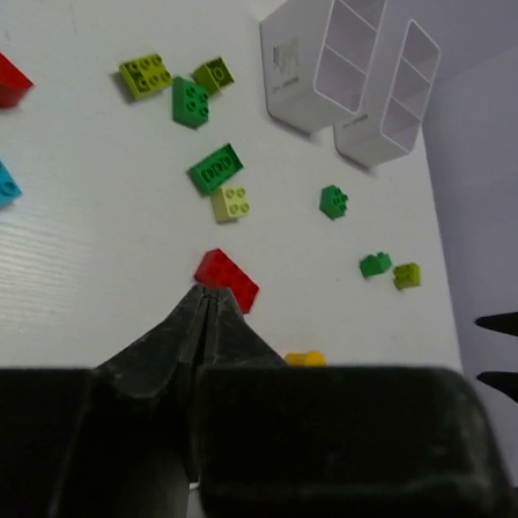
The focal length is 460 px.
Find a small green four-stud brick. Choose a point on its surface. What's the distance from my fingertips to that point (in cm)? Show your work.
Where the fingertips would meet: pixel (210, 296), depth ≈ 14.9 cm
Small green four-stud brick: pixel (334, 200), depth ≈ 58.7 cm
Forward = object depth - fingertip depth = 58.7 - 14.9 = 43.8 cm
Right of the fingertips ≈ 14.4 cm
Down from the fingertips ≈ -7.4 cm
Distance = √(forward² + right² + down²) = √(43.8² + 14.4² + (-7.4)²) = 46.7 cm
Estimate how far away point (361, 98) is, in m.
0.571
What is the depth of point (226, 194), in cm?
45.0
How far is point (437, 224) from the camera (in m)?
0.851
